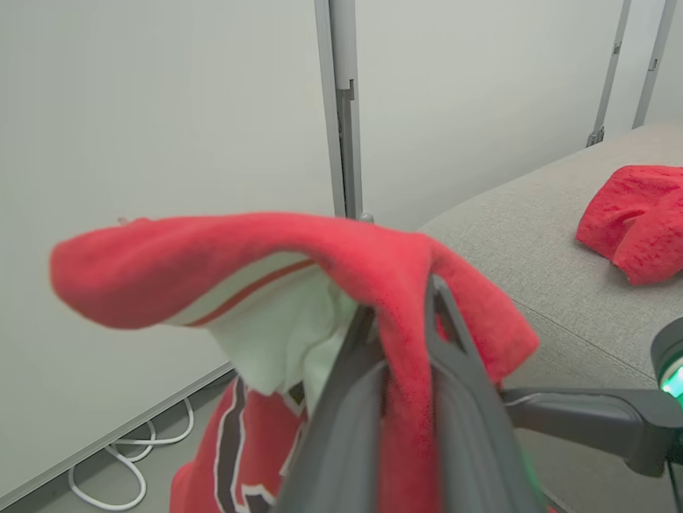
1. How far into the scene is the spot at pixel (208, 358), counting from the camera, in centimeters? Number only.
76.3
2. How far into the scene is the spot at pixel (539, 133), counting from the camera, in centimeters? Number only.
115.2
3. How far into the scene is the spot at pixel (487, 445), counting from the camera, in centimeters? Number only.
6.1
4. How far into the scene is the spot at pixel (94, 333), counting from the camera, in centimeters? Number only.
62.8
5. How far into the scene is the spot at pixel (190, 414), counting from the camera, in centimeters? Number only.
80.5
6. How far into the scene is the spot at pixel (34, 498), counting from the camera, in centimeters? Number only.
70.7
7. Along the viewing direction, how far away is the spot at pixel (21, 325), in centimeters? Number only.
57.0
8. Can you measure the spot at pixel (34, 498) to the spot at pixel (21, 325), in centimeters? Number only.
32.6
